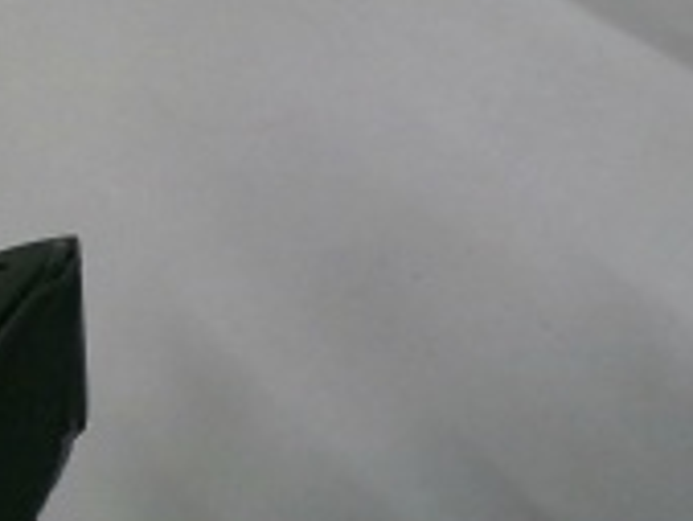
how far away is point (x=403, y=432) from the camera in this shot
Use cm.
13.5 cm
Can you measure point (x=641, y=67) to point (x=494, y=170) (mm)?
43 mm
